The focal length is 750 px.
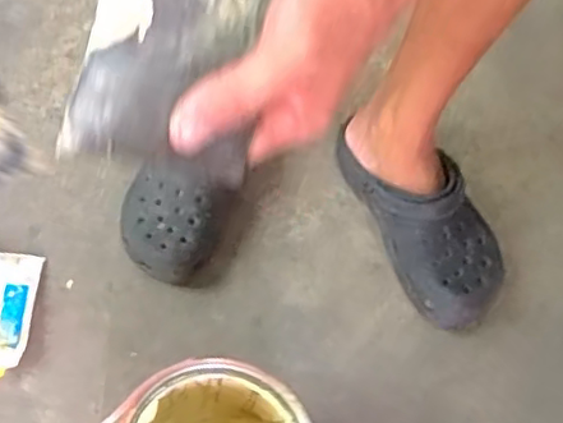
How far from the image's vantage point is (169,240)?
78.4 centimetres

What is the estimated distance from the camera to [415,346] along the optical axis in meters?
0.82

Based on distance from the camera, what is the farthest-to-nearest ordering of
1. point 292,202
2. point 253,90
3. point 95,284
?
point 292,202 > point 95,284 > point 253,90

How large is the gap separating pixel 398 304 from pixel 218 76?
54.9 centimetres

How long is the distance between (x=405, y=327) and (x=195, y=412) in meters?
0.25

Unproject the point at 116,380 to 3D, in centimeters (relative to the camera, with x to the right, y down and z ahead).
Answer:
(-17.0, 17.3, 74.7)

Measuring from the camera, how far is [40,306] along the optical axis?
0.77m

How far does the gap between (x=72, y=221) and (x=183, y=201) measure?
0.457 ft

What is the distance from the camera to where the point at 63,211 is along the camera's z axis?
0.84 m

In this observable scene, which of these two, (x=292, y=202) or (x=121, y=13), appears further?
(x=292, y=202)

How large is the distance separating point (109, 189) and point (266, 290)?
8.63 inches

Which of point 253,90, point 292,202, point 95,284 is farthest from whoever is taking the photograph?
point 292,202

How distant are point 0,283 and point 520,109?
65.0 centimetres

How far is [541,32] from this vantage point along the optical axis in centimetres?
104.3

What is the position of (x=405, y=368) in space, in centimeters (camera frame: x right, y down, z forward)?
(12.9, 16.8, 80.6)

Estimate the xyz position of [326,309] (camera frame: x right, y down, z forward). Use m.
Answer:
(0.045, 0.106, 0.805)

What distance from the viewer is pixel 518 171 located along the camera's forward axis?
36.68 inches

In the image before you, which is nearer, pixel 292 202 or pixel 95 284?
pixel 95 284

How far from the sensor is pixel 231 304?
0.79 meters

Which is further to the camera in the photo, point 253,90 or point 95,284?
point 95,284

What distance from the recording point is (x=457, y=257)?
81.4cm

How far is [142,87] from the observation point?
0.35 metres

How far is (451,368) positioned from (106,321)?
0.37 m
